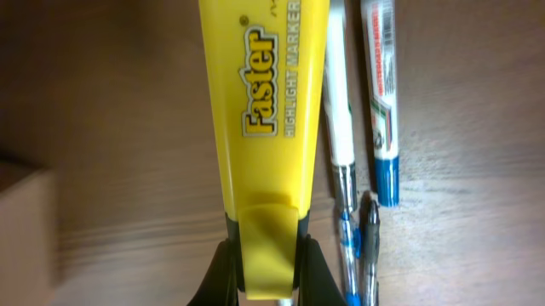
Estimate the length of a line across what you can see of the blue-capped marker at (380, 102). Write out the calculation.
True span ≈ 1.4 cm
Edge pixels: (370, 103), (395, 102)
Apparent span = √((395 - 370)² + (103 - 102)²) = 25 px
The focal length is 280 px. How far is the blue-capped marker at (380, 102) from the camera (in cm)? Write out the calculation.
Depth = focal length · true span / apparent span = 280 · 1.4 / 25 = 15.7 cm
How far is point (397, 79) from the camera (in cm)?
17.1
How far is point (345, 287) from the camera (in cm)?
24.6
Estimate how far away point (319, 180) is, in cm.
20.1
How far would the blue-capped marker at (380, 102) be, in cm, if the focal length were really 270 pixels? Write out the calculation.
Depth = focal length · true span / apparent span = 270 · 1.4 / 25 = 15.1 cm
